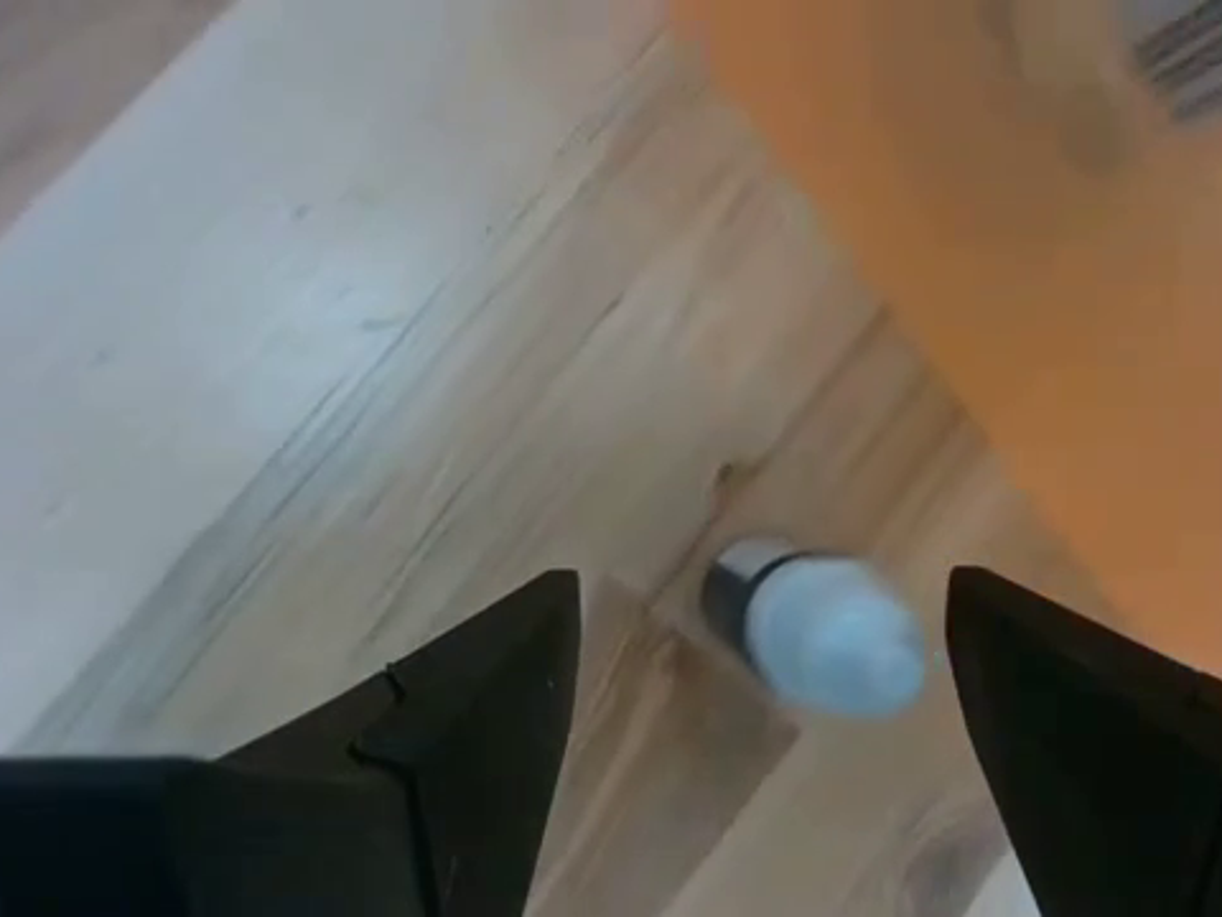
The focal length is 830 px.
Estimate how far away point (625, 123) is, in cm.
13.0
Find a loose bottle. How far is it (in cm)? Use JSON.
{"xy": [815, 625], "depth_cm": 9.5}
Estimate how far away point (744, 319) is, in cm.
13.5
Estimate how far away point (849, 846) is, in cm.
13.8
